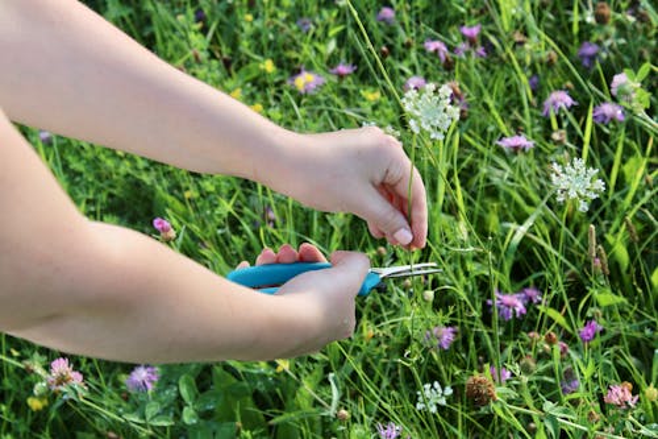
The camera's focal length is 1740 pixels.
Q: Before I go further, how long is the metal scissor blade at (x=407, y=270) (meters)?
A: Approximately 0.05 m.
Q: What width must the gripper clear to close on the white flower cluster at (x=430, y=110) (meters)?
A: Roughly 0.04 m.
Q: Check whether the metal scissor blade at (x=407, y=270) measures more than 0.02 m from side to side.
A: No
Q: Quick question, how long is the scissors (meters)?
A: My estimate is 0.16 m.
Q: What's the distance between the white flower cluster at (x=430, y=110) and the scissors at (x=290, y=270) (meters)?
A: approx 0.16 m
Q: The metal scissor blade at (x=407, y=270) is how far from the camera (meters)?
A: That's 1.39 m.
